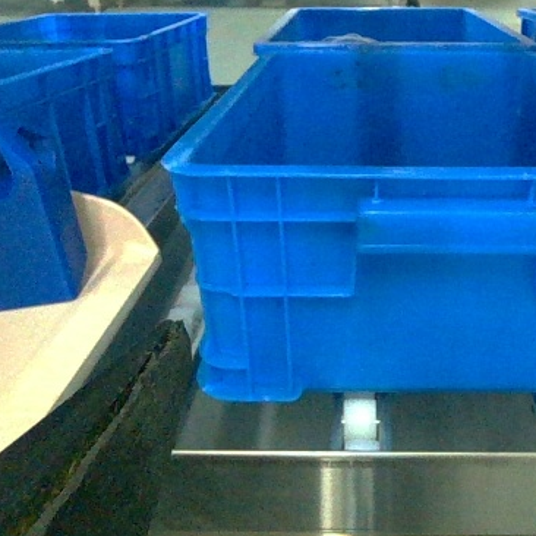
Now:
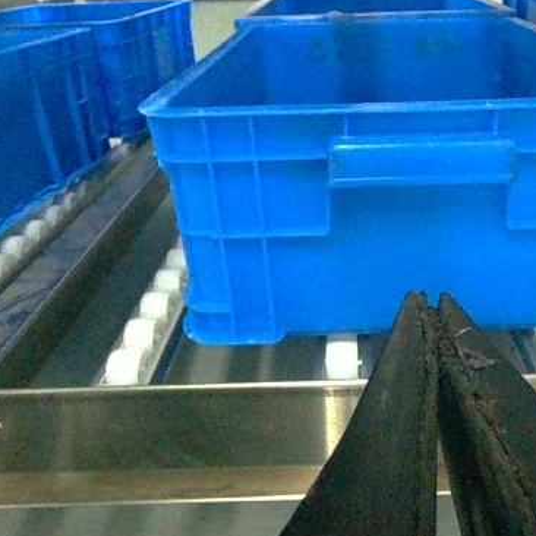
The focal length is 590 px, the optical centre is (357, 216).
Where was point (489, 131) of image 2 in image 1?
[525, 199]
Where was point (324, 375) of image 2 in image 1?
[341, 438]
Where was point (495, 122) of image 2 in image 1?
[531, 191]
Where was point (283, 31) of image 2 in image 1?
[302, 59]
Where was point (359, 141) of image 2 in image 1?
[390, 206]
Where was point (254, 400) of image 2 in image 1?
[268, 468]
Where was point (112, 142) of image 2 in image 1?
[126, 161]
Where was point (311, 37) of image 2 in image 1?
[330, 65]
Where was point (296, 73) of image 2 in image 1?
[314, 100]
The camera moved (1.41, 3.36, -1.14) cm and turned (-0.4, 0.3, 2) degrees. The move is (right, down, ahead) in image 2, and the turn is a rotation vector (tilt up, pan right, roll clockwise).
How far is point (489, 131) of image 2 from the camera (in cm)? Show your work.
Same point in image 1: (525, 199)
Lens distortion: small
Without the rotation = (525, 199) rotated by (0.4, -0.3, -2) degrees = (521, 189)
Shift in y = 189 - 131 = 58 px
Pixels from centre = 189 - 216 = -27 px
Depth = (focal length * move down - pixels from centre * move ahead) / shift = (590 * 3.36 - (-27) * (-1.14)) / 58 = (1982.4 - 30.78) / 58 = 1951.62 / 58 = 33.6 cm
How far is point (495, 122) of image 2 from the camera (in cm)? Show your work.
Same point in image 1: (531, 191)
Lens distortion: small
Without the rotation = (531, 191) rotated by (0.4, -0.3, -2) degrees = (527, 181)
Shift in y = 181 - 122 = 59 px
Pixels from centre = 181 - 216 = -35 px
Depth = (focal length * move down - pixels from centre * move ahead) / shift = (590 * 3.36 - (-35) * (-1.14)) / 59 = (1982.4 - 39.9) / 59 = 1942.5 / 59 = 32.9 cm
